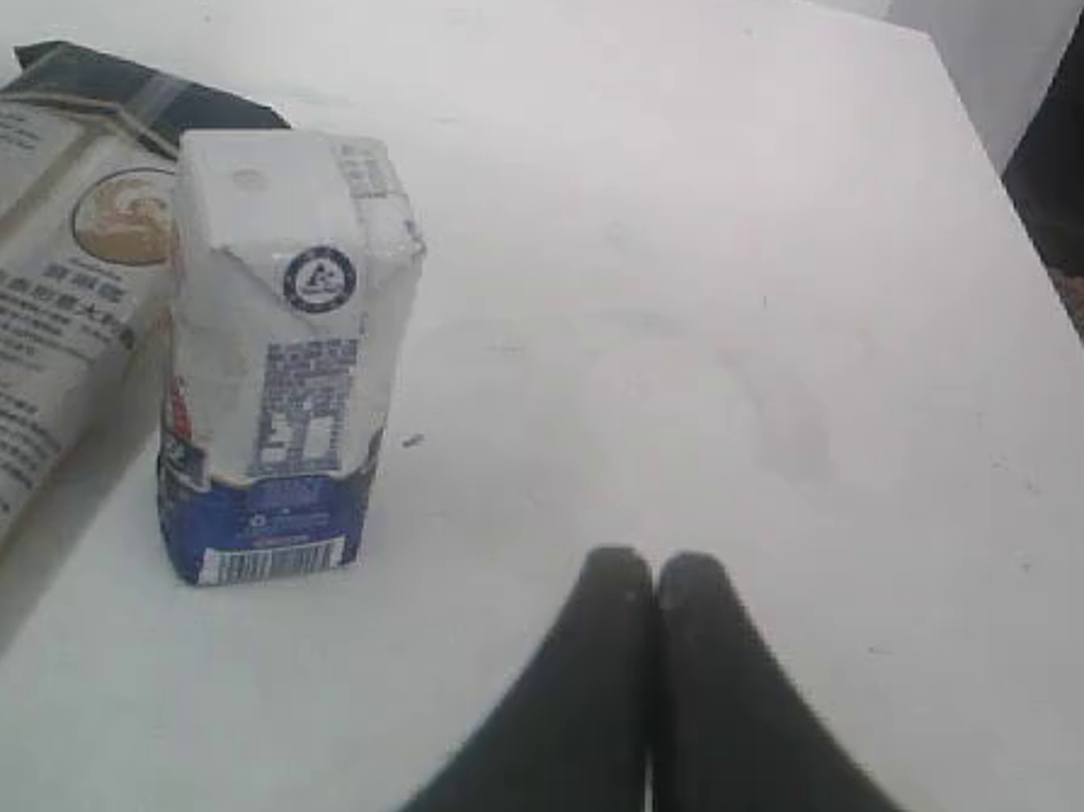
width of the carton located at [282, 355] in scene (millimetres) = 46
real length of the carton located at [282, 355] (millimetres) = 109
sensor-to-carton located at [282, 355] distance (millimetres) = 248
